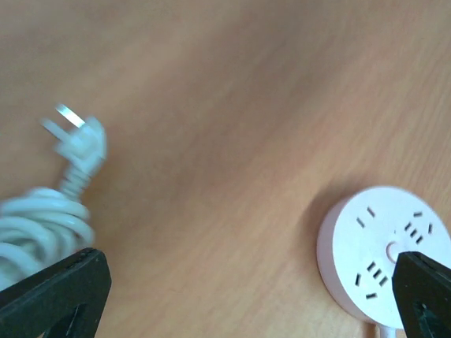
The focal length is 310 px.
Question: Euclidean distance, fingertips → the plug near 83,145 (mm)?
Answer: 164

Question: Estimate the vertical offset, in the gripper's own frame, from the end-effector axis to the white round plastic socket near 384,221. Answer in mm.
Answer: down by 71

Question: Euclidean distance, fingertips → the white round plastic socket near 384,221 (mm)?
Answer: 168

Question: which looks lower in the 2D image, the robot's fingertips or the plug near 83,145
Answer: the robot's fingertips

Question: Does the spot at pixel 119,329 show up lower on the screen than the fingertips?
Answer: yes

